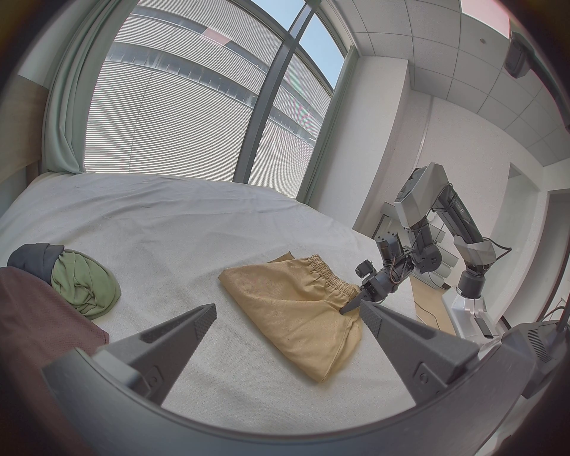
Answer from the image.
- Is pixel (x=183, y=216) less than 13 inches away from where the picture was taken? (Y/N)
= N
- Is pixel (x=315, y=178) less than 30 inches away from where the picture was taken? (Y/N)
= N
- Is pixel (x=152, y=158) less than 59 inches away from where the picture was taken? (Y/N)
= Y
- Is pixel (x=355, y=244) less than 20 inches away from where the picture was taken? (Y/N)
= N
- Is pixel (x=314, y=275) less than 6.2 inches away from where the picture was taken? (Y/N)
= N
